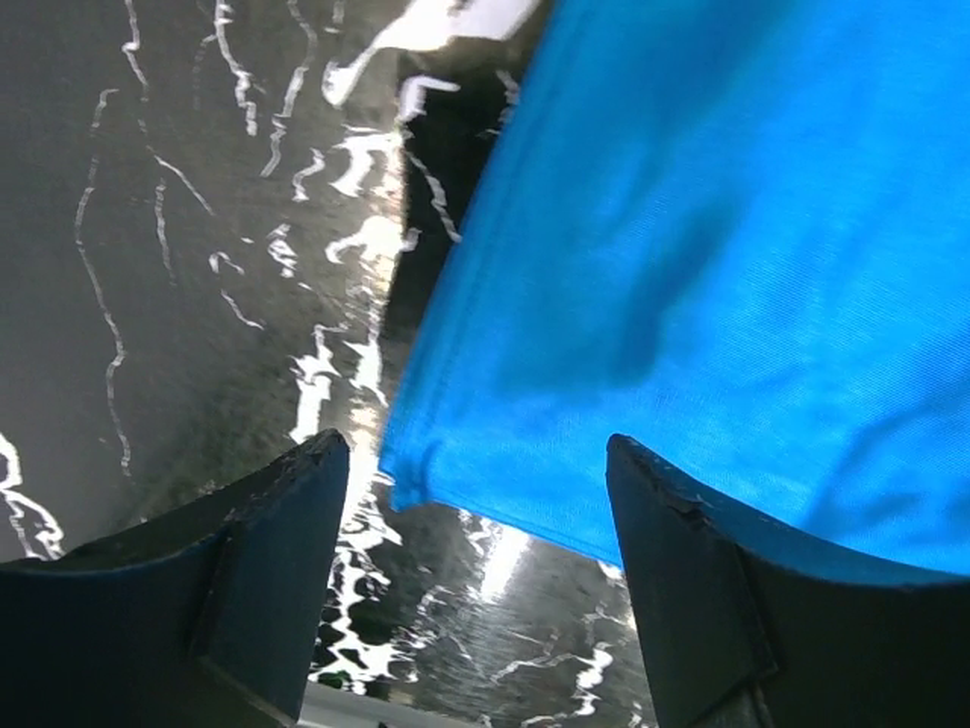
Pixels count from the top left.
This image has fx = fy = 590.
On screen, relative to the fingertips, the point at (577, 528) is lower.
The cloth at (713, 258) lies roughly 7.1 cm from the fingertips.
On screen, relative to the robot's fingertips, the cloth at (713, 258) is higher.
